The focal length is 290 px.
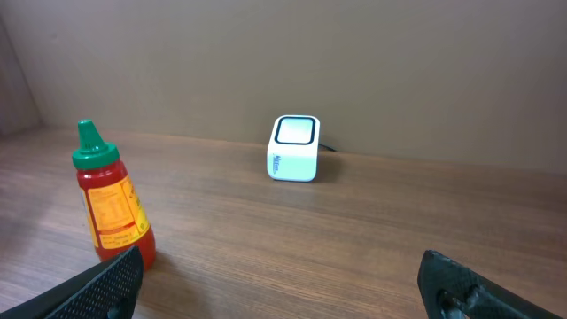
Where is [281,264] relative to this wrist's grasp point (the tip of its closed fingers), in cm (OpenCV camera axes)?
(0.1, 9.3, 25.1)

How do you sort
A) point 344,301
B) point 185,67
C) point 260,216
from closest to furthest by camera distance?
point 344,301 < point 260,216 < point 185,67

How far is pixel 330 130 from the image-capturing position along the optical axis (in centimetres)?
62.9

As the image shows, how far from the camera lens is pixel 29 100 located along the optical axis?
86.8cm

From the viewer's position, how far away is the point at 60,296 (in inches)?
2.44

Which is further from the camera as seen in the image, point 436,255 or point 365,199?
point 365,199

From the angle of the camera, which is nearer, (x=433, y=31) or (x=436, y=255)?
(x=436, y=255)

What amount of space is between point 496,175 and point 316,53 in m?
0.407

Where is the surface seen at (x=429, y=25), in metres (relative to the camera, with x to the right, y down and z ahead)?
(0.256, -0.229, 0.490)

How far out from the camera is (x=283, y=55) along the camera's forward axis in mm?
589

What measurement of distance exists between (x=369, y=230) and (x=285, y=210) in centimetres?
12.7

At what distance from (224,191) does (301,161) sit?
5.70 inches

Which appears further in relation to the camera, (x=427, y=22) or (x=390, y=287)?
(x=427, y=22)

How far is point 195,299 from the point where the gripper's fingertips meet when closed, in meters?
0.255

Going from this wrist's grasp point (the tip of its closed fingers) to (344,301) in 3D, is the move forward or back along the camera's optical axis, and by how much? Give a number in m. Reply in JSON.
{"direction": "forward", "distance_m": 0.203}

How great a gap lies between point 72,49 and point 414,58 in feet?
2.727

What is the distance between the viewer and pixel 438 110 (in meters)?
0.543

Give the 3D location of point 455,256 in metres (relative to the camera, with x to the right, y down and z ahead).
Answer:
(0.214, 0.120, 0.349)

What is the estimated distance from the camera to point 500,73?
1.602ft

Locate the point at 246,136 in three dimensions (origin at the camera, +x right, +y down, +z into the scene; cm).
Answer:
(-8.3, -5.3, 70.0)

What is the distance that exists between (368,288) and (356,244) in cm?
6.9

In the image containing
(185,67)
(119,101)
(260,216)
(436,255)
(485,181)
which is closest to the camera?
(436,255)

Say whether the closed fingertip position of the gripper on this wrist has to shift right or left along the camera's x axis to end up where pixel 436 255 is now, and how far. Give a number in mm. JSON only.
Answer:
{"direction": "right", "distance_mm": 47}

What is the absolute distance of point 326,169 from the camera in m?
0.568

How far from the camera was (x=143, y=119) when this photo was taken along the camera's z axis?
0.777 meters

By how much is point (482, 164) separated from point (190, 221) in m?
0.554

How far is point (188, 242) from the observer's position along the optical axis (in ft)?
1.267
